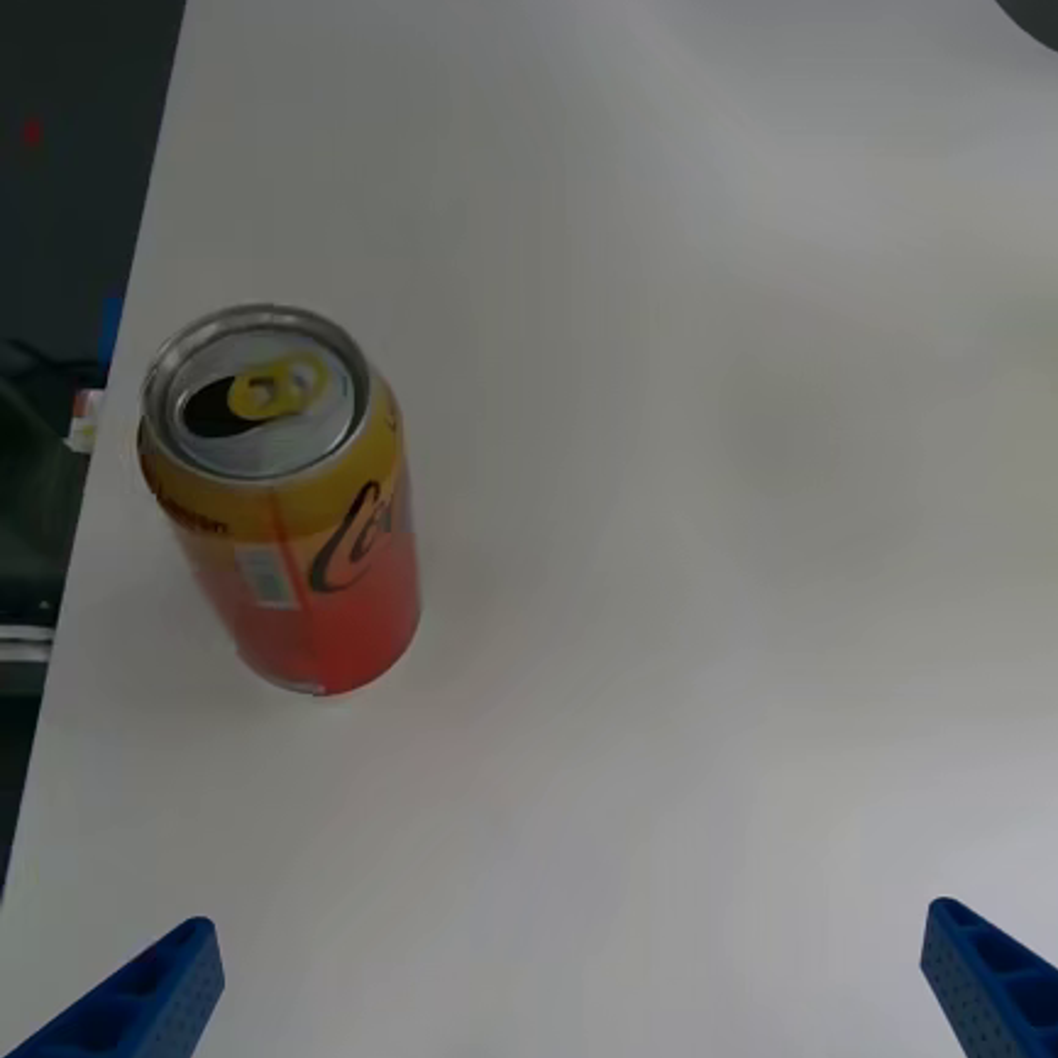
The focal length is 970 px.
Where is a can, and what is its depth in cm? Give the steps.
Pixel: (282, 504)
Edges: (186, 553), (402, 439)
Size in the image = √((402 − 186)² + (553 − 439)²) = 244 px
Actual size ≈ 6.2 cm
Distance = focal length × actual size / size in the image = 970 × 6.2 / 244 = 24.6 cm
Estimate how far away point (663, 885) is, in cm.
31.3
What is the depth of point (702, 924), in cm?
30.9
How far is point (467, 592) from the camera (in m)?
0.349
